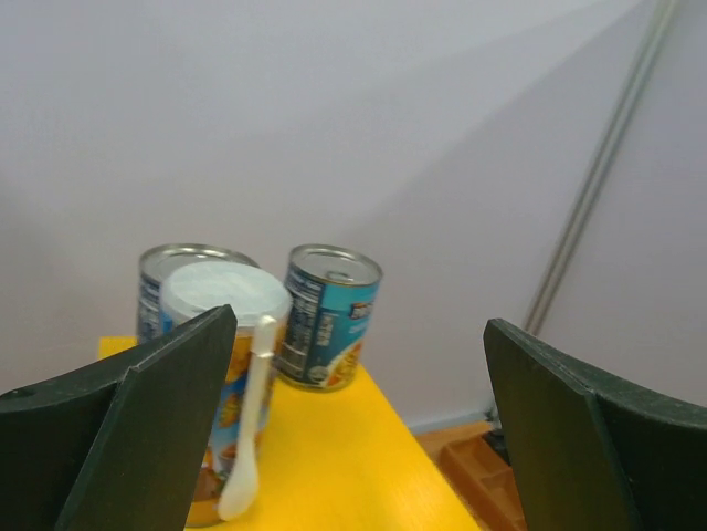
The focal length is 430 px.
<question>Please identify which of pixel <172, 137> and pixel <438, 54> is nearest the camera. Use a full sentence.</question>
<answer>In the comparison between pixel <172, 137> and pixel <438, 54>, the closer to the camera is pixel <172, 137>.</answer>
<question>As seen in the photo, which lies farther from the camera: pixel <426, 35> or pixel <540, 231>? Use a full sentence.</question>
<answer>From the camera's viewpoint, the farther of pixel <426, 35> and pixel <540, 231> is pixel <540, 231>.</answer>
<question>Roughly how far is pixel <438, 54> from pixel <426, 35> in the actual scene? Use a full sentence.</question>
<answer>Going straight from pixel <438, 54> to pixel <426, 35> covers 1.2 inches.</answer>
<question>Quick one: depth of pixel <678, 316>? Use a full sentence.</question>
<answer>In camera coordinates, pixel <678, 316> has a depth of 28.2 inches.</answer>
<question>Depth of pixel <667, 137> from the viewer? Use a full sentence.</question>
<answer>From where the picture was taken, pixel <667, 137> is about 28.8 inches away.</answer>
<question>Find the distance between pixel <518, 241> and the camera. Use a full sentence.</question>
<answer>From the lens, pixel <518, 241> is about 32.9 inches away.</answer>
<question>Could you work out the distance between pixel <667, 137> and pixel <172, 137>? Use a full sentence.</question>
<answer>The actual distance between pixel <667, 137> and pixel <172, 137> is close to 30.8 inches.</answer>
